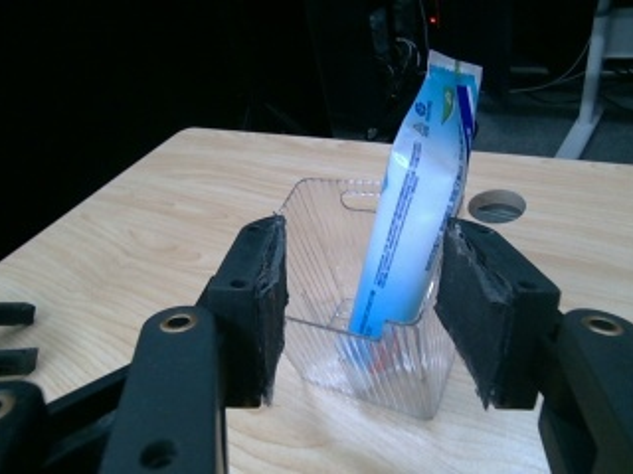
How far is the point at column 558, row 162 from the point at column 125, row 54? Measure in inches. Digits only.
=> 44.9
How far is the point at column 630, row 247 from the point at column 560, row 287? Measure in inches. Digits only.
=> 2.6
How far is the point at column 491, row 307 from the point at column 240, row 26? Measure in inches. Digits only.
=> 61.9
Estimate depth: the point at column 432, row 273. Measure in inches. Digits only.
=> 9.1
